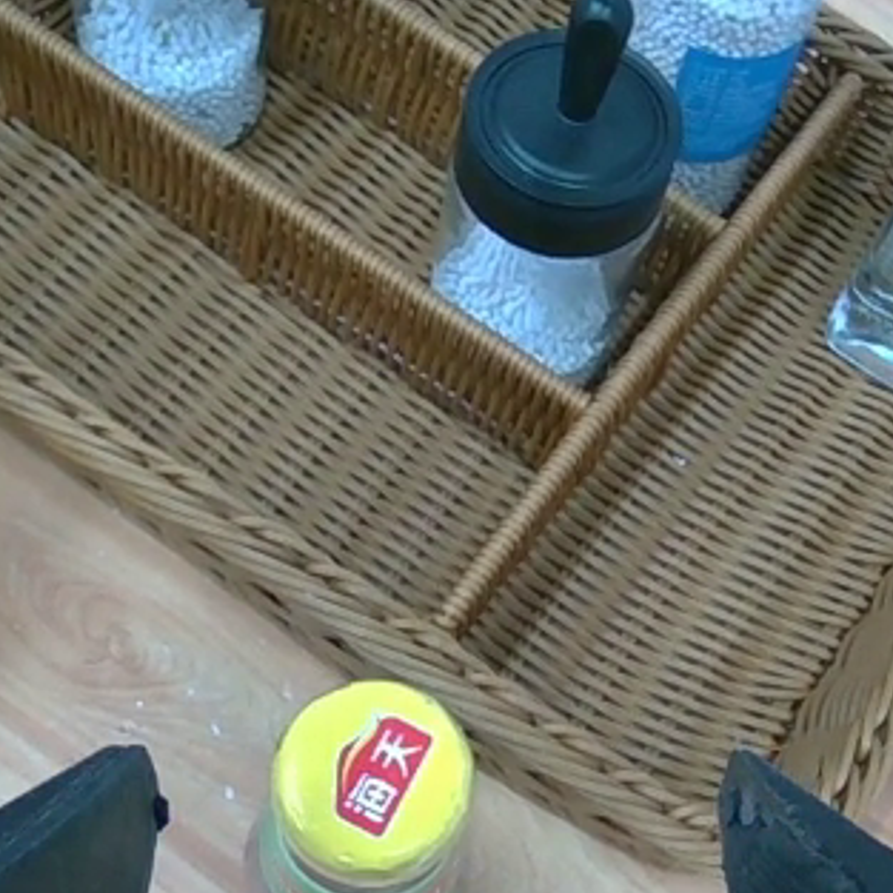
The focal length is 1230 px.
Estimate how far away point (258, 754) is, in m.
0.387
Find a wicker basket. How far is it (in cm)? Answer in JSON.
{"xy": [674, 563], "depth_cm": 41.7}
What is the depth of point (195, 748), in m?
0.385
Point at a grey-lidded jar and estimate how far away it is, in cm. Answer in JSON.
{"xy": [563, 155], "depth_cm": 33.2}
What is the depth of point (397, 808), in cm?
19.5
